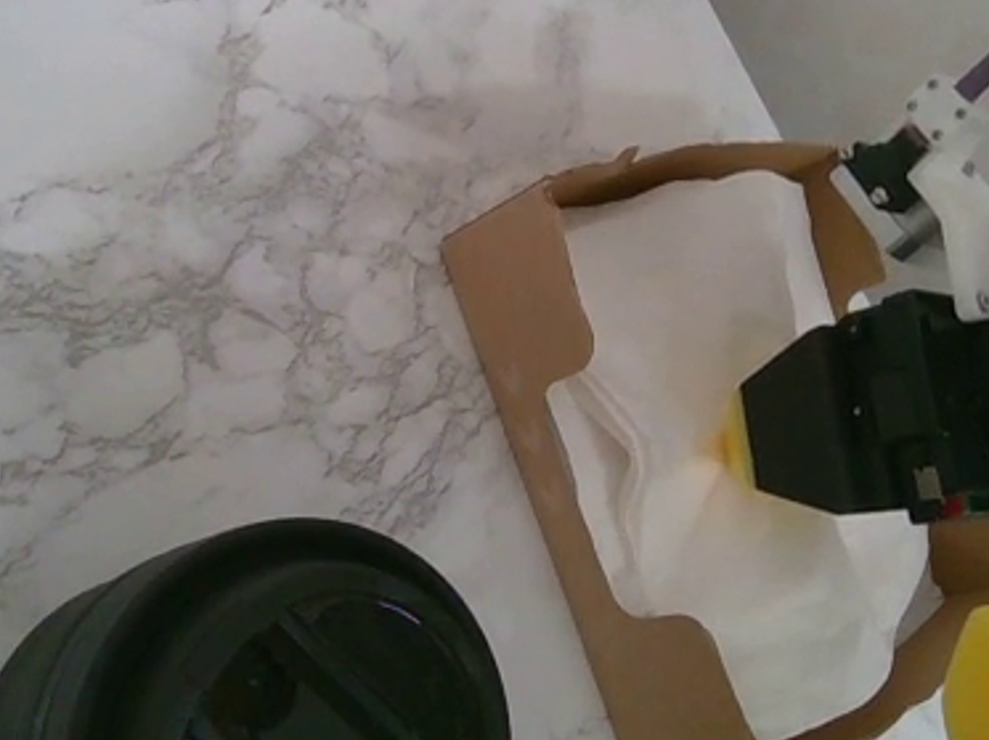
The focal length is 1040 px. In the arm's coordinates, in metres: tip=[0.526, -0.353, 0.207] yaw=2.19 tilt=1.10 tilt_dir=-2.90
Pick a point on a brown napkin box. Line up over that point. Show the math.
Brown napkin box: pixel (526, 391)
Spot straight below the gripper: (49, 731)
Offset right in the image ≈ 0.158 m
Offset up in the image ≈ 0.122 m
Image right, in the arm's axes = (cos(yaw), sin(yaw)) = (cos(2.19), sin(2.19)) = (-0.580, 0.814)
Image up, in the arm's axes = (-sin(yaw), cos(yaw)) = (-0.814, -0.580)
Move = offset right · image right + offset up · image up = 0.158 · (-0.580, 0.814) + 0.122 · (-0.814, -0.580) = (-0.191, 0.058) m
Goal = tip + move = (0.526, -0.353) + (-0.191, 0.058) = (0.335, -0.295) m
Length of the move = √((-0.191)² + 0.058²) = 0.200 m
Lined up already (within 0.02 m)? 0.200 ≥ 0.02, so no
